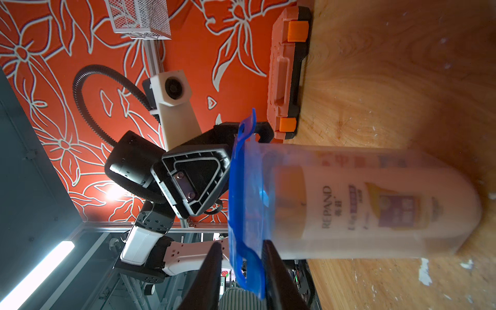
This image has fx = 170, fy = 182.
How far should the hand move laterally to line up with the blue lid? right 4 millimetres
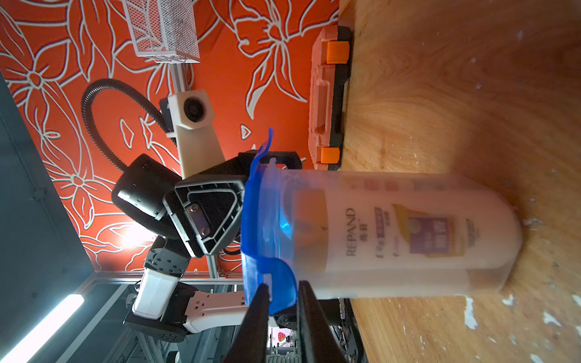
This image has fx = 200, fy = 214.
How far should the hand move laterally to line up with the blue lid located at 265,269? left 10 millimetres
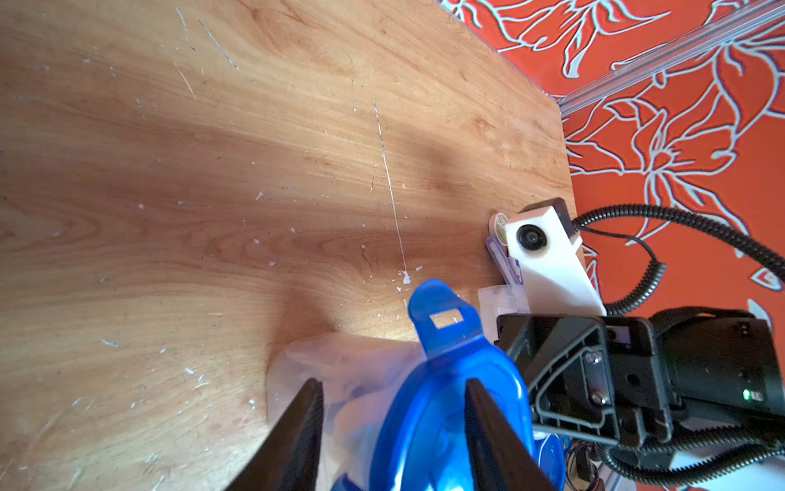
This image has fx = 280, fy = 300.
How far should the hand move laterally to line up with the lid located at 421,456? right 8 millimetres
